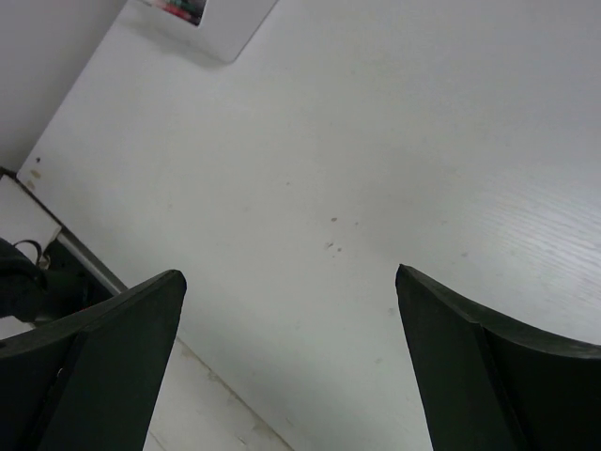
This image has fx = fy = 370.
State the distance between the gripper fingertips and the box seen at x=225, y=21. Report lengths in cm. Reply in plain English. Answer: The box seen at x=225, y=21 sits 41.0 cm from the gripper's fingertips.
